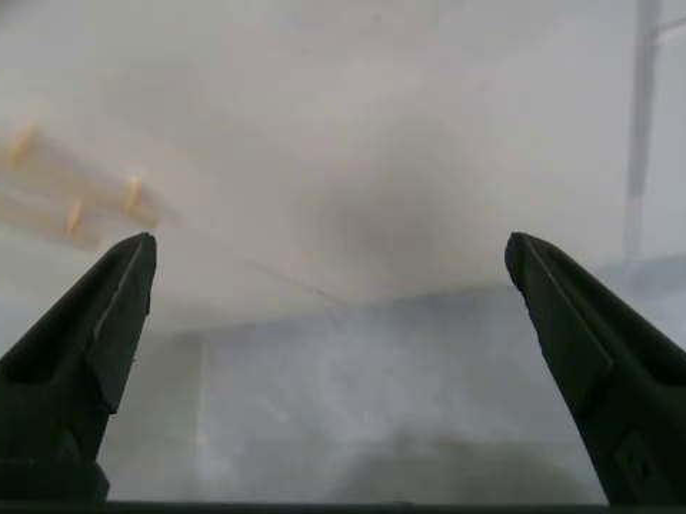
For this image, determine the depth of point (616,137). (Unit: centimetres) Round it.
I'd say 29 cm.
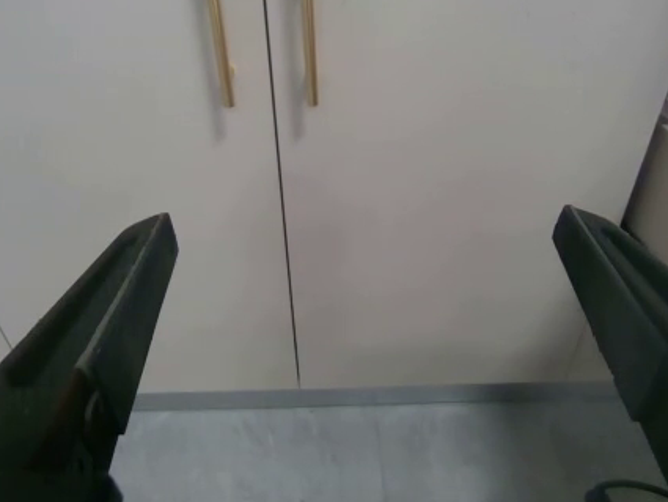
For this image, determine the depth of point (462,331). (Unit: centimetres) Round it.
I'd say 69 cm.
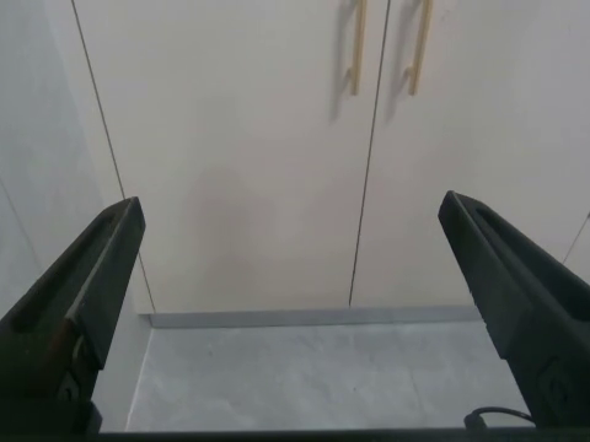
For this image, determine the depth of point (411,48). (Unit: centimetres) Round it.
I'd say 54 cm.
